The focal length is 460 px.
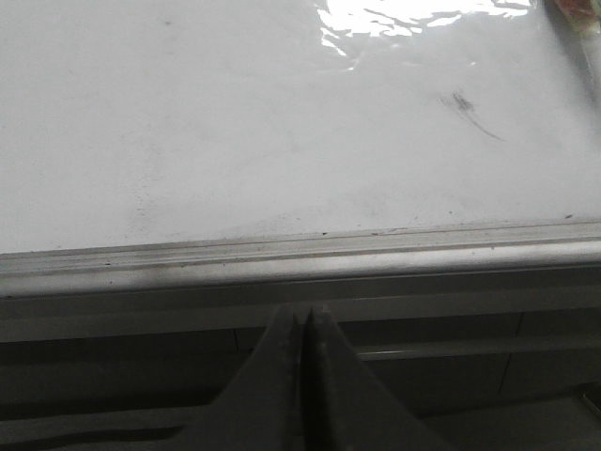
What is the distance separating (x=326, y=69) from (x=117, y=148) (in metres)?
0.10

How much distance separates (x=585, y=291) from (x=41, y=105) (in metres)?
0.25

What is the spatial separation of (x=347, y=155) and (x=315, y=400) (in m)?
0.13

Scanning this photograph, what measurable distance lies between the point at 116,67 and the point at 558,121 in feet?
0.64

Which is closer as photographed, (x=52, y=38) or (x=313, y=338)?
(x=313, y=338)

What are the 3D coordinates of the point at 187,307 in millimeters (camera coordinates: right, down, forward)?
(-48, 43, 197)

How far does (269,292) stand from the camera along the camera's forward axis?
0.20 m

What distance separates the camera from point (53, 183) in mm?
206

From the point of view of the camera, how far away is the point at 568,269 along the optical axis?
19.2cm

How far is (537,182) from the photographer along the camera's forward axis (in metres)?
0.20

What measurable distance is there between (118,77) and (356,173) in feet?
0.38

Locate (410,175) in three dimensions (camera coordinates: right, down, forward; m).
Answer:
(0.048, -0.014, 0.201)

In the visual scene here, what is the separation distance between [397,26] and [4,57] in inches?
7.03

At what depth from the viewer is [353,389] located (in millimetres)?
77

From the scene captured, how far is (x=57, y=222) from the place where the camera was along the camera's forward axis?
205mm

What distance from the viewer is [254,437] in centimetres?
6.2

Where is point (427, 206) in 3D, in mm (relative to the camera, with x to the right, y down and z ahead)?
(55, 0, 200)

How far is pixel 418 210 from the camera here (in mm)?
200

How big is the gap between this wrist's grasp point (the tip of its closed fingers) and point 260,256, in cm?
8.7

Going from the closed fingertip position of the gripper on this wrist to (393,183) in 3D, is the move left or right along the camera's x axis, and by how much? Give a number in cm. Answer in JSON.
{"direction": "right", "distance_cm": 4.1}

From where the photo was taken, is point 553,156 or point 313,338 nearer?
point 313,338

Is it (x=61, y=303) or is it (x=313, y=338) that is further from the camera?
(x=61, y=303)

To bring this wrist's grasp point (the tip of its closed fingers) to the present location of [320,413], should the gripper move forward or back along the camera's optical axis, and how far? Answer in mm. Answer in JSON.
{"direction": "back", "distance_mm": 41}

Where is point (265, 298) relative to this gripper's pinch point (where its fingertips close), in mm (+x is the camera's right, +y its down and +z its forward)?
(-15, 6, 80)

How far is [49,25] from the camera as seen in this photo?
0.697 ft
